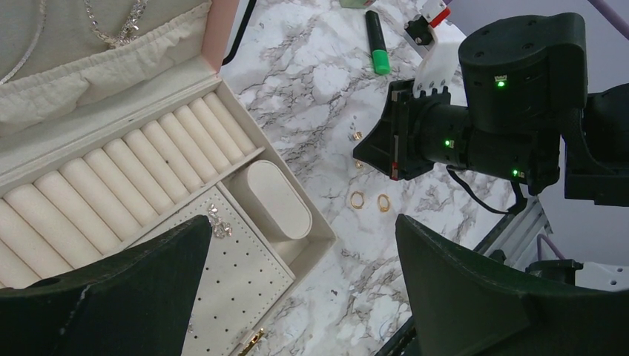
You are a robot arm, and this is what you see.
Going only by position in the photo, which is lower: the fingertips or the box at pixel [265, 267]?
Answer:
The box at pixel [265, 267].
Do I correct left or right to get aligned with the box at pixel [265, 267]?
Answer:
Left.
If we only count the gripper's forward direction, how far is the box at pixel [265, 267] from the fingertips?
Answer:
About 26 millimeters.
